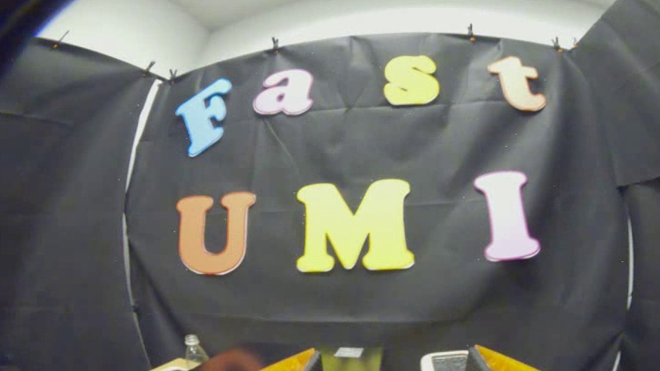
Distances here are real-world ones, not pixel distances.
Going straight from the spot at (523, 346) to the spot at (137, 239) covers 1331mm.
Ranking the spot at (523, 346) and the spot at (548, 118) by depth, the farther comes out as the spot at (548, 118).
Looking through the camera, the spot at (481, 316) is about 687mm away.
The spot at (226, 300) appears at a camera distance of 803mm.
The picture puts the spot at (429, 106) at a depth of 922mm.
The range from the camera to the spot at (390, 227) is 836mm.
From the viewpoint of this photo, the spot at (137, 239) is 837mm away.
